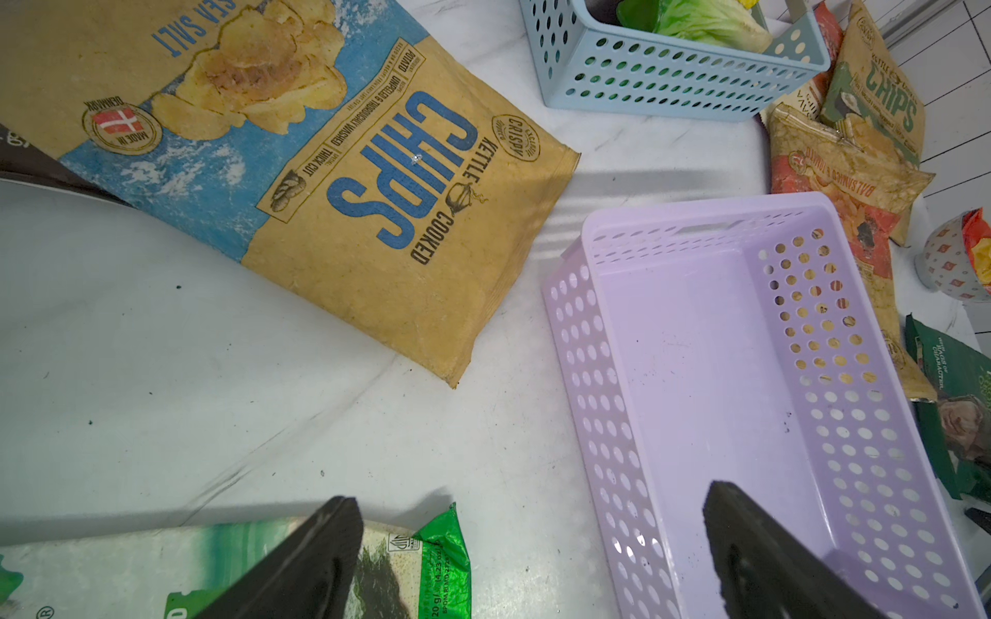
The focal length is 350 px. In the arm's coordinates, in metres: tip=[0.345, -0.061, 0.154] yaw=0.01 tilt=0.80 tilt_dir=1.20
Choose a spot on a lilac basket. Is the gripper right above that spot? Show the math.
Lilac basket: at (728, 368)
Spot straight below the gripper: (433, 453)
Offset right in the picture ≈ 0.249 m
Offset up in the picture ≈ 0.059 m
Picture right, in the arm's axes = (cos(yaw), sin(yaw)) = (cos(0.01), sin(0.01)) = (1.000, 0.010)
Picture up, in the arm's axes = (-sin(yaw), cos(yaw)) = (-0.010, 1.000)
Move = offset right * picture right + offset up * picture up = 0.249 * (1.000, 0.010) + 0.059 * (-0.010, 1.000) = (0.248, 0.061) m
Goal = tip + move = (0.345, -0.061) + (0.248, 0.061) = (0.593, 0.000) m
Length of the move = sqrt(0.248^2 + 0.061^2) = 0.255 m
Lined up (within 0.02 m)? 0.255 >= 0.02, so no
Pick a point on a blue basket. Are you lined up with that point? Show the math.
Blue basket: at (607, 67)
Spot straight below the gripper: (433, 453)
Offset right in the picture ≈ 0.109 m
Offset up in the picture ≈ 0.266 m
Picture right, in the arm's axes = (cos(yaw), sin(yaw)) = (cos(0.01), sin(0.01)) = (1.000, 0.010)
Picture up, in the arm's axes = (-sin(yaw), cos(yaw)) = (-0.010, 1.000)
Move = offset right * picture right + offset up * picture up = 0.109 * (1.000, 0.010) + 0.266 * (-0.010, 1.000) = (0.106, 0.267) m
Goal = tip + move = (0.345, -0.061) + (0.106, 0.267) = (0.451, 0.206) m
Length of the move = sqrt(0.106^2 + 0.267^2) = 0.287 m
Lined up (within 0.02 m)? 0.287 >= 0.02, so no
